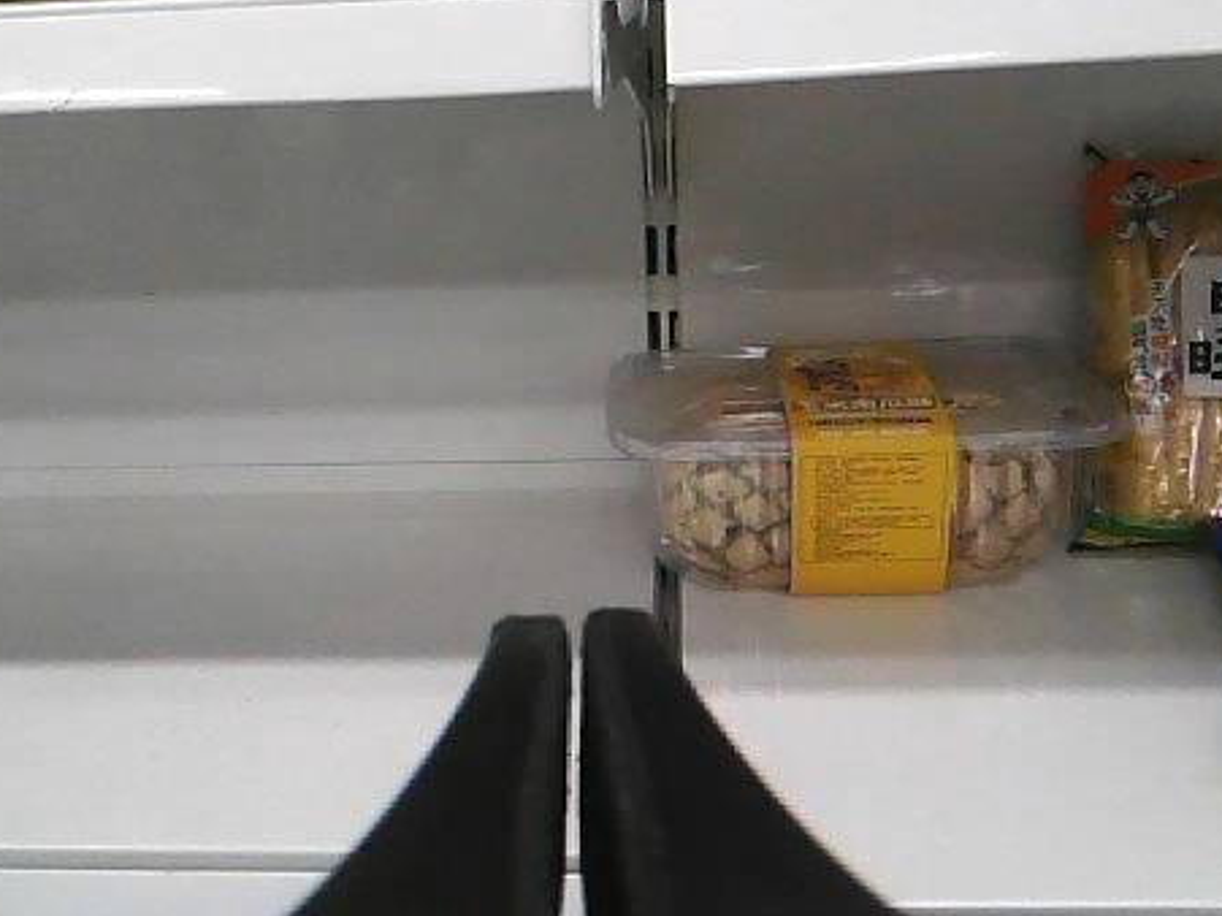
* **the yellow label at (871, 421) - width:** 7.2 cm
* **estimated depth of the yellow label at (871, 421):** 61.3 cm
